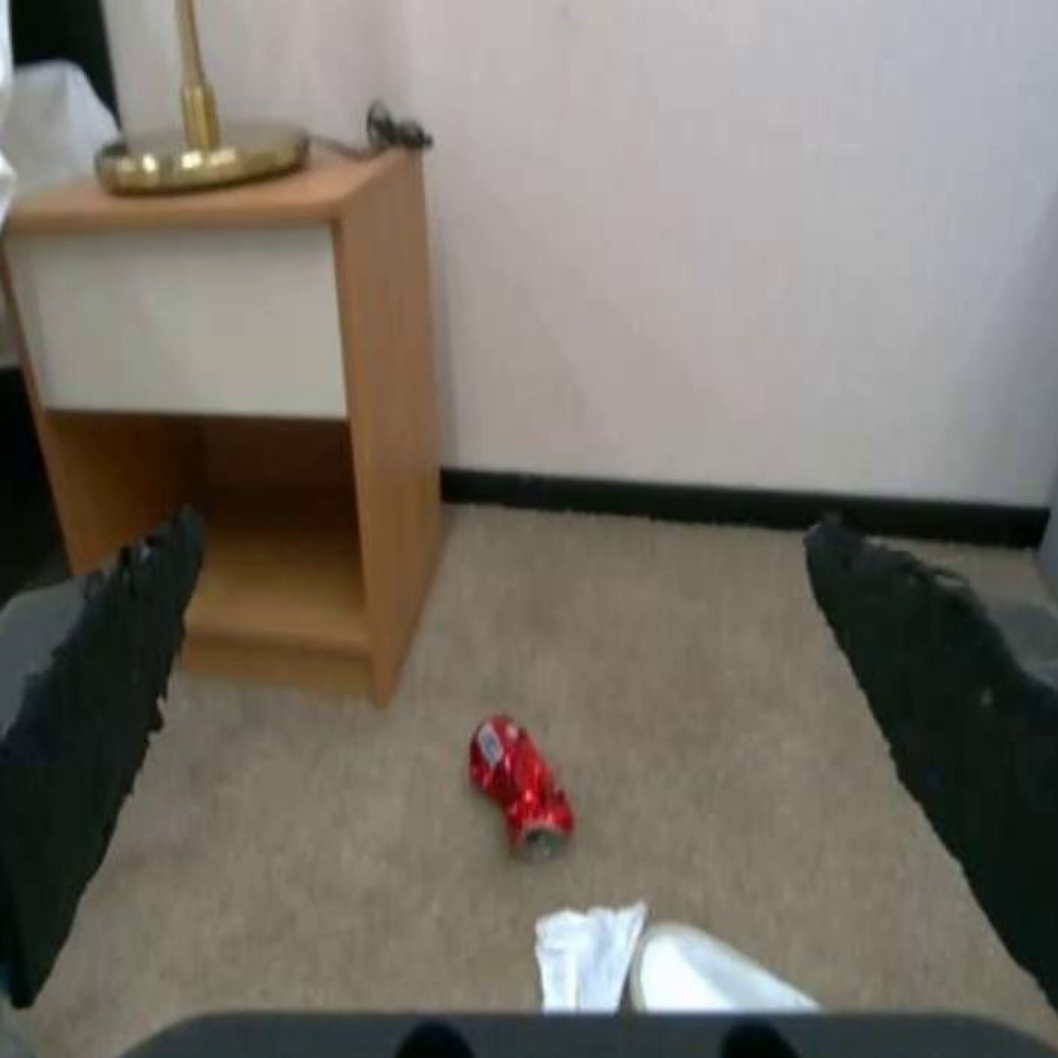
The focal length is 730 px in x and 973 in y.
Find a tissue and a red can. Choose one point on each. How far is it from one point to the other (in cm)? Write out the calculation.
Tissue: at (585, 951), depth ≈ 62.1 cm
Red can: at (520, 786), depth ≈ 71.6 cm
Difference in the image plane ≈ 9.4 cm
Depth difference = 71.6 − 62.1 = 9.5 cm
Distance = √(difference in the image plane² + depth difference²) = √(9.4² + 9.5²) = 13.4 cm
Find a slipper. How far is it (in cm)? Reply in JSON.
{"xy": [713, 974], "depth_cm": 57.2}
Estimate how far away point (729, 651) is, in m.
0.906
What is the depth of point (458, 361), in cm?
109.9
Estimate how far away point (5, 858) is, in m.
0.071
